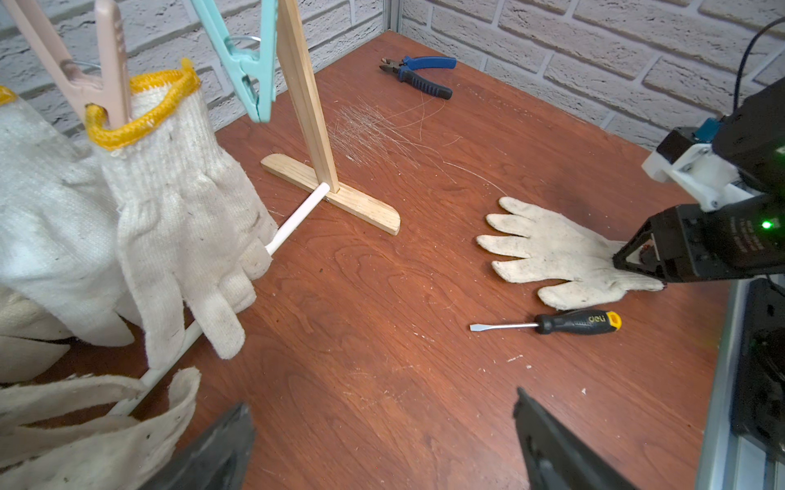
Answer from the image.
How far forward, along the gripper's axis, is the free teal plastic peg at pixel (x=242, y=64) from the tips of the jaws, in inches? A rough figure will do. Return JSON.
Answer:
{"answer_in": 5}
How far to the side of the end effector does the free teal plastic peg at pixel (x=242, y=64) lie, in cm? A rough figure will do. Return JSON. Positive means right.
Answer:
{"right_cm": -9}
